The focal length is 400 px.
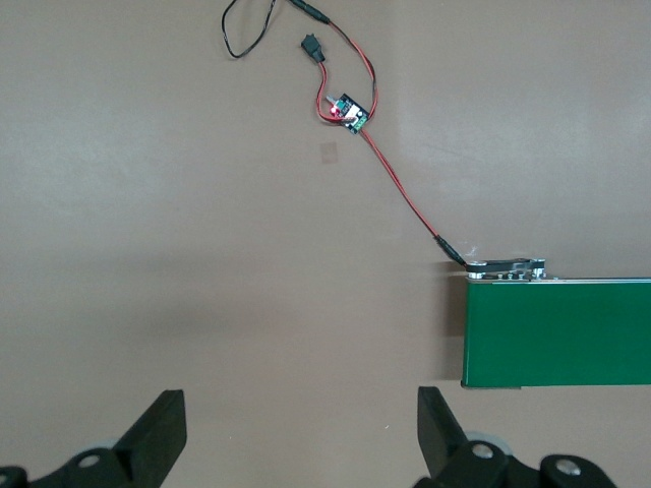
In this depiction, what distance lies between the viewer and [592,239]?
598 mm

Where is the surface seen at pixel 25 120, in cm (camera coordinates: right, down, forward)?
(-43.0, -18.2, 55.5)

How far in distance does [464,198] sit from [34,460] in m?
0.787

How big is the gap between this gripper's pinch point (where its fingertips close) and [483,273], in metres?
0.434

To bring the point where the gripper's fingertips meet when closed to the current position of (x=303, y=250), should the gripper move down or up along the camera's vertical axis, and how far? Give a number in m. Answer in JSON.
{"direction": "up", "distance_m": 0.059}

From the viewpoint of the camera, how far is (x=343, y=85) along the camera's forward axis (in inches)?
22.03

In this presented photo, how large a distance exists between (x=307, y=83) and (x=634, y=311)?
0.554 meters

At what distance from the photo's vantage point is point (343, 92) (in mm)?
561

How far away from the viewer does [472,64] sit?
55.9 cm

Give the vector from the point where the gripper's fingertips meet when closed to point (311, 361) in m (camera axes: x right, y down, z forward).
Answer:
(-0.016, 0.114, 0.449)

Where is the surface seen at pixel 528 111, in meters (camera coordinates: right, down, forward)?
(0.291, -0.200, 0.570)

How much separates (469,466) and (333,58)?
559 millimetres

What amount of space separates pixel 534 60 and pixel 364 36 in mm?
247

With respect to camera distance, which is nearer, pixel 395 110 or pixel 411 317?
pixel 395 110

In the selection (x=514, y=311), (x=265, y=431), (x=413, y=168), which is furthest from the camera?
(x=265, y=431)

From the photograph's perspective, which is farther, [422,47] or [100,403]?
[100,403]

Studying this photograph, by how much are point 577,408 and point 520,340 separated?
21.2 cm

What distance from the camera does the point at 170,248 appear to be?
58.5cm

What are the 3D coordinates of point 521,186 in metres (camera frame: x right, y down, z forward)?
(0.287, -0.092, 0.585)

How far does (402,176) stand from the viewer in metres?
0.579

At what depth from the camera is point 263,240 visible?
0.587 m

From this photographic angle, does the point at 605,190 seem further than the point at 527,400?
No

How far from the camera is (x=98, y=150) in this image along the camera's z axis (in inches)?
22.18

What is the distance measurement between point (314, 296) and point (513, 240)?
313 millimetres

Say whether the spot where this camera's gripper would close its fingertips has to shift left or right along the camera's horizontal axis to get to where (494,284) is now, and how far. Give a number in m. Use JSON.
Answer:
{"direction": "right", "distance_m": 0.236}

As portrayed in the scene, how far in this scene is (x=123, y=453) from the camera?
0.368 feet

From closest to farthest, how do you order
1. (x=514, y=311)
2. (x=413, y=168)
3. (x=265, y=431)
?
(x=514, y=311), (x=413, y=168), (x=265, y=431)
